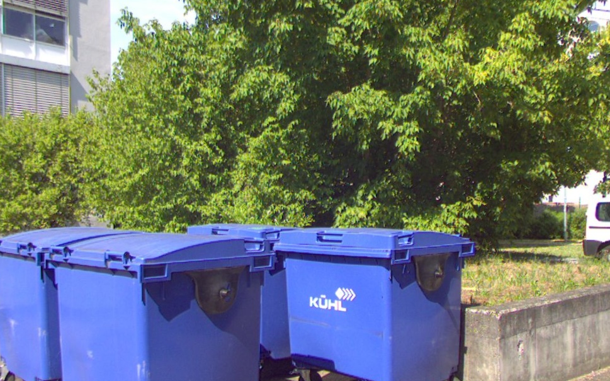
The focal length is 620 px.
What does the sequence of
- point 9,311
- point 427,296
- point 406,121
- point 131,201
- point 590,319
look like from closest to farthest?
point 427,296 → point 9,311 → point 590,319 → point 406,121 → point 131,201

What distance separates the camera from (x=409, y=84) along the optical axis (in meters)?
9.05

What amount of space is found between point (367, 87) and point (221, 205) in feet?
8.82

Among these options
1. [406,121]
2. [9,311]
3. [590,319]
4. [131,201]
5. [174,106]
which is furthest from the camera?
[131,201]

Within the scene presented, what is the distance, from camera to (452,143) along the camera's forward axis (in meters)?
11.7

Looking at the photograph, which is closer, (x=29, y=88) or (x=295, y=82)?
(x=295, y=82)

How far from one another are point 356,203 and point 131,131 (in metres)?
3.67

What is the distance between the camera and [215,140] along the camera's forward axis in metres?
9.81

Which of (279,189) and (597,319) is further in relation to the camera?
(279,189)

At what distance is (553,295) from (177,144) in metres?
6.07

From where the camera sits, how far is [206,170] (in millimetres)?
10101

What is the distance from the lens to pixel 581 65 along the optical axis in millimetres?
10314

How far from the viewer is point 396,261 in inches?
172

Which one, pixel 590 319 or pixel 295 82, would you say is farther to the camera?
pixel 295 82

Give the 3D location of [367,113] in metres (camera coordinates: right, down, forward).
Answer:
(0.76, -0.92, 7.96)

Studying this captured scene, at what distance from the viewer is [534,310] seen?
5248mm

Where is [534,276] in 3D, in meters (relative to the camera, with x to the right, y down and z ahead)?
(2.47, 0.91, 7.04)

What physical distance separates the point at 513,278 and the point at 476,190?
12.0 ft

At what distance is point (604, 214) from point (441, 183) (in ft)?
30.5

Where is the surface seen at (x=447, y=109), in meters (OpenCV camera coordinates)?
(2.16, -1.18, 9.94)

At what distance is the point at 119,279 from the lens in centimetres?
345

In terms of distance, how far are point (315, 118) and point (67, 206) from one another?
6.89 metres

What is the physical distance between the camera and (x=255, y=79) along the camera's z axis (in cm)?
825
